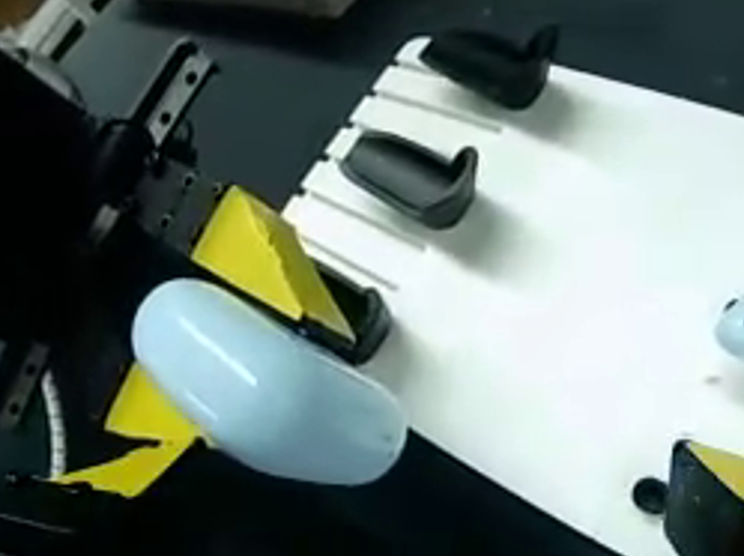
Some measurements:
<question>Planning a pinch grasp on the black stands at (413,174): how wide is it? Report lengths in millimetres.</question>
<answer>29 mm</answer>
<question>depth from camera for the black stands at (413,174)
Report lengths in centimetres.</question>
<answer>23.2 cm</answer>
